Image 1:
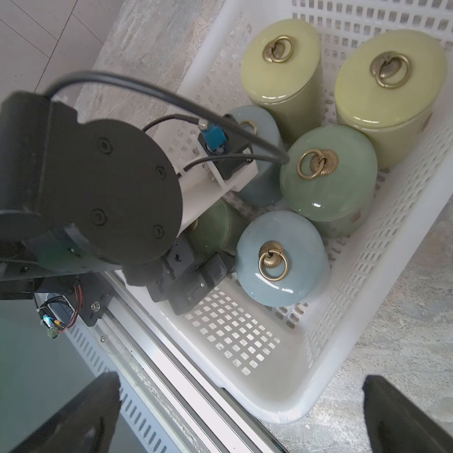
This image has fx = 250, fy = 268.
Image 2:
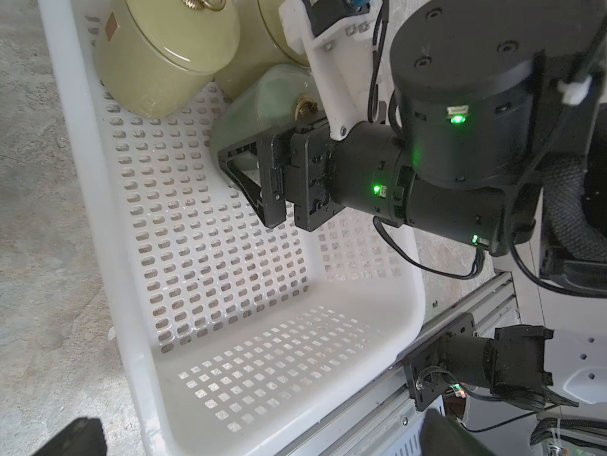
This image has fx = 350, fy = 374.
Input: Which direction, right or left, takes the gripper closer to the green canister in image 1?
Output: right
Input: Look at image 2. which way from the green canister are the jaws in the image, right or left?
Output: right
